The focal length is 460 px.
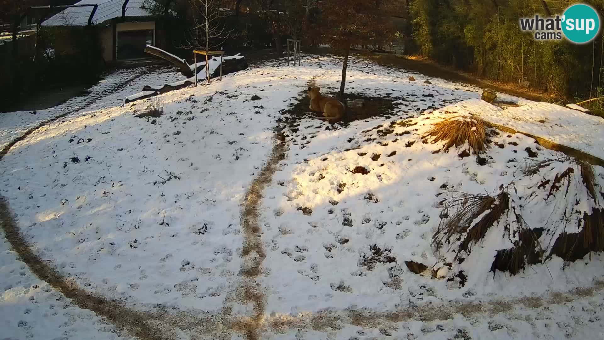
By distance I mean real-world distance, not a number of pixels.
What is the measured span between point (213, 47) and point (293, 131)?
14632mm

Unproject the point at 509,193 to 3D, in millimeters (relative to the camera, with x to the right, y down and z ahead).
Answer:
(2870, 319, 6289)

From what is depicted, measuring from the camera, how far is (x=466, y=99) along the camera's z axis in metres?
11.1

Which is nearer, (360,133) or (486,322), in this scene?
(486,322)

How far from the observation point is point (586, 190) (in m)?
6.19

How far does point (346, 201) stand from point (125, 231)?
346 cm

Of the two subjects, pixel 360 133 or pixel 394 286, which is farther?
pixel 360 133

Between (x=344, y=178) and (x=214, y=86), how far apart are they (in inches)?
261

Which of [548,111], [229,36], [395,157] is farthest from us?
[229,36]

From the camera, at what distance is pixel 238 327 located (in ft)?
16.8

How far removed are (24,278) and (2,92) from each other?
404 inches

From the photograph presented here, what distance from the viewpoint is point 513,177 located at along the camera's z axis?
22.5 feet

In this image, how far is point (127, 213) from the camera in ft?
24.3

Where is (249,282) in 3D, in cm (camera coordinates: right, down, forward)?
(-68, 145, 584)

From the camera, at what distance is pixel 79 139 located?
1044 cm

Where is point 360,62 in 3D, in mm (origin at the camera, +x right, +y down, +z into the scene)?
(2375, -4362, 18438)

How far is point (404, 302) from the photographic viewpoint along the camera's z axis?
552cm

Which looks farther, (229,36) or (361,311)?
(229,36)

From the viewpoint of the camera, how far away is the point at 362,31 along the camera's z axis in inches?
395

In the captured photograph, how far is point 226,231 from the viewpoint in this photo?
22.6 feet

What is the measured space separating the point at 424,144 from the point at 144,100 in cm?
837

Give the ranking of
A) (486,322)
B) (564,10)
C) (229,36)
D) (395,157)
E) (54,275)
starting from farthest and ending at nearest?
1. (229,36)
2. (564,10)
3. (395,157)
4. (54,275)
5. (486,322)

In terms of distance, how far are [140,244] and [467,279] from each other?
4585 mm
